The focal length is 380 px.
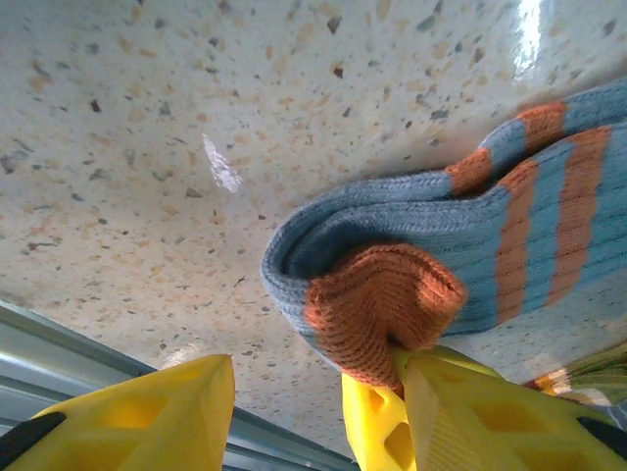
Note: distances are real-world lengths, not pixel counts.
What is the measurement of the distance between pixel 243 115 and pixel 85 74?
0.027m

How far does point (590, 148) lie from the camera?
8.9 cm

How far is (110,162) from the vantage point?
0.246 ft

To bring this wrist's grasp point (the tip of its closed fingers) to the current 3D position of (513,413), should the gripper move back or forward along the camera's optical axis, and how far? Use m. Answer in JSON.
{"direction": "back", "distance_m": 0.025}

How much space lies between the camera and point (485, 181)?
0.301 ft

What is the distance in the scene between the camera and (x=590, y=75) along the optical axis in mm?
82

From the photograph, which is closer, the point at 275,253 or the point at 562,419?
the point at 562,419

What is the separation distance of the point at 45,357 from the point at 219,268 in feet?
0.243

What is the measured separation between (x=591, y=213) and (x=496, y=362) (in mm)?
132

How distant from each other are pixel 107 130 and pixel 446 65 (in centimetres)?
6.5

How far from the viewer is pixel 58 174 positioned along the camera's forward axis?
2.93 inches

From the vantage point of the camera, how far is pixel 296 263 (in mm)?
95

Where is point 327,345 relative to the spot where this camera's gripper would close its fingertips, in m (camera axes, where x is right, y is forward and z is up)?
(0.002, 0.000, 0.007)

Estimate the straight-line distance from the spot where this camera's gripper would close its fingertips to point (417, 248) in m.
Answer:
0.040

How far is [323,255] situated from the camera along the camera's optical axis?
9.7 centimetres

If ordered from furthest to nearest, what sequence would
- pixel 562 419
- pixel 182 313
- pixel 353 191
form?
1. pixel 182 313
2. pixel 353 191
3. pixel 562 419

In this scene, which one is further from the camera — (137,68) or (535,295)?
(535,295)

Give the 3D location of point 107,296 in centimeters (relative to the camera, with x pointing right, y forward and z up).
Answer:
(-5.7, 10.5, -1.7)

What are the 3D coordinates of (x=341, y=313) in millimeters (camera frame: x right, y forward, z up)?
(7, 89, -18)

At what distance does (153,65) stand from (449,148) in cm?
6.5

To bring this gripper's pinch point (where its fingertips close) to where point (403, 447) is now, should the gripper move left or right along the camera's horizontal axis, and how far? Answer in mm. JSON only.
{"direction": "right", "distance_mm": 26}

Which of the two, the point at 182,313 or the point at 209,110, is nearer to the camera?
the point at 209,110

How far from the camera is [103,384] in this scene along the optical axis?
145mm

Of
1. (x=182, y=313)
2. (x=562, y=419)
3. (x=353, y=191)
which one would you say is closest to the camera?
(x=562, y=419)

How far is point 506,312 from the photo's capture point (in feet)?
0.457

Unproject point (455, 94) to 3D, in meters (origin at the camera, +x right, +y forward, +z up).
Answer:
(0.029, 0.079, 0.029)
